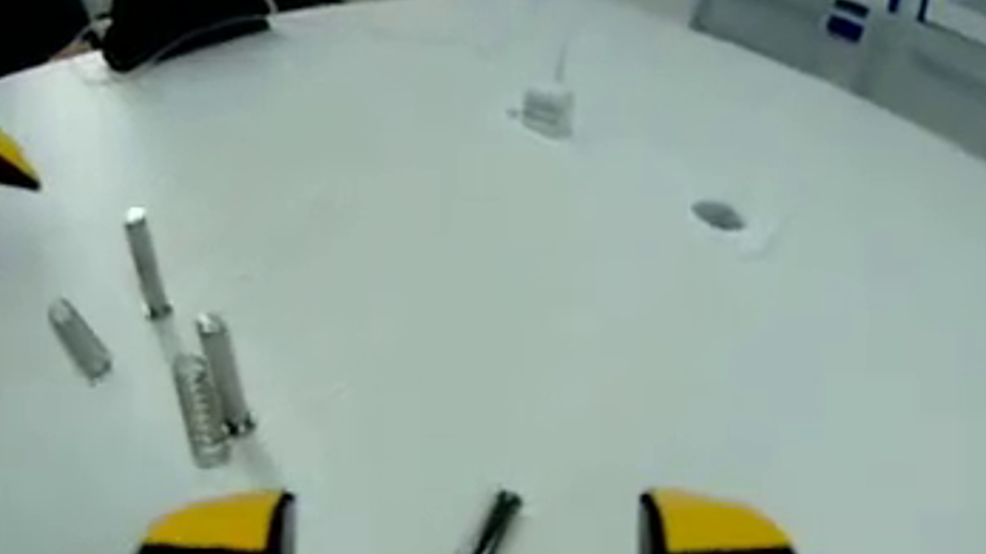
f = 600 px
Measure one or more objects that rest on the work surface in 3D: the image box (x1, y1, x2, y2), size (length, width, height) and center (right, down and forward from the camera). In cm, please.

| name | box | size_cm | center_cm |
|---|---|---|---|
| silver metal pin | [196, 313, 256, 438] | [1.1, 0.7, 5.7] | [-9.9, 4.2, 20.8] |

